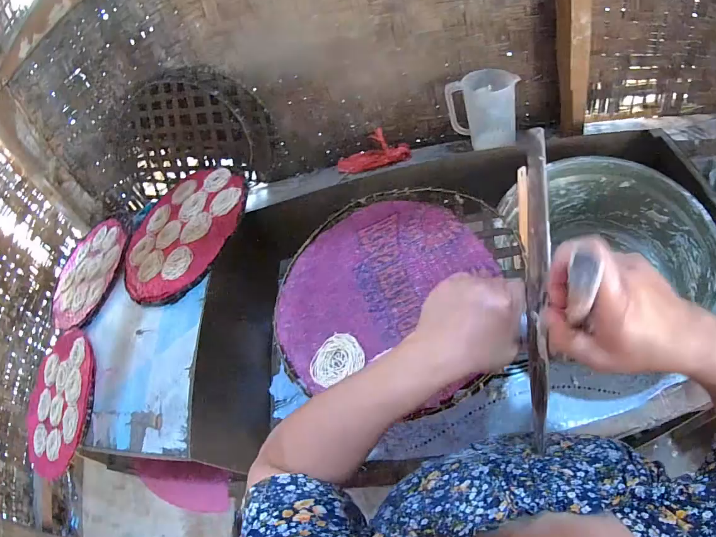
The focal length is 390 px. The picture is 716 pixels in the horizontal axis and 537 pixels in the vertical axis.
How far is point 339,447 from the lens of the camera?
0.298m

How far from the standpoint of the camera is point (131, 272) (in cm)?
76.0

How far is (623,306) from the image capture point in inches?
7.04

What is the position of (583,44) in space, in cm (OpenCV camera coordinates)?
(39.3, -42.4, 53.9)

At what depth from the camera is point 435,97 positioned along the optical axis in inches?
31.08

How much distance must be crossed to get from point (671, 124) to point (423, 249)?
784mm

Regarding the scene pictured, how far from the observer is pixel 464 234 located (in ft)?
1.882

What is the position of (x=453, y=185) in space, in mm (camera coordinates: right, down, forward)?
(215, -192, 854)

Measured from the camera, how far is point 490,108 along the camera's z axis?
0.725 meters

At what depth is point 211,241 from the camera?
70.4 centimetres

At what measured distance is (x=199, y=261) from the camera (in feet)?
2.248

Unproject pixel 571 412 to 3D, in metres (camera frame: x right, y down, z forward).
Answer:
(0.348, 0.250, 0.548)

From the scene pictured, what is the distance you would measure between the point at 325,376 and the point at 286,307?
0.476 ft

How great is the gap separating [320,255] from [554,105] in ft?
2.079

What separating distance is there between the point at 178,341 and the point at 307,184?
1.716 ft

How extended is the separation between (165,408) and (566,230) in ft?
2.846

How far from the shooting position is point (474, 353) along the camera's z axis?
0.931ft

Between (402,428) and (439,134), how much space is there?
66.7 centimetres
